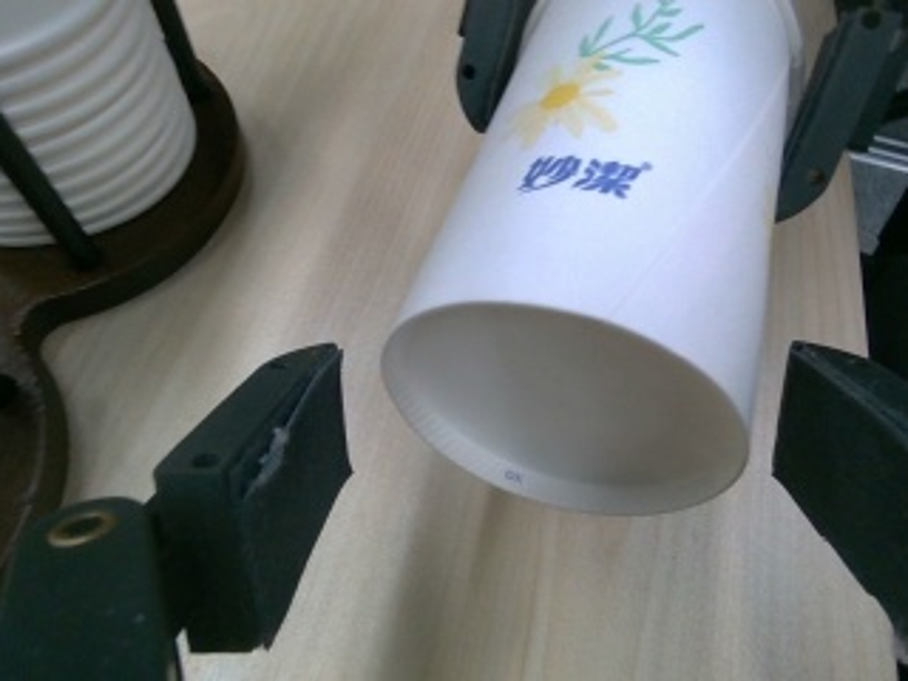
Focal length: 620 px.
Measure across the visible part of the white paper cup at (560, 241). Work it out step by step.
Actual span ~ 4.4 cm
Opposite edges: (445, 227), (766, 266)
Span in the image = sqrt((766 - 445)**2 + (266 - 227)**2) = 323 px
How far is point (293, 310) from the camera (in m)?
0.169
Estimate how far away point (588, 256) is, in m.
0.071
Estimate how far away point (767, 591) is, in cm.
14.9
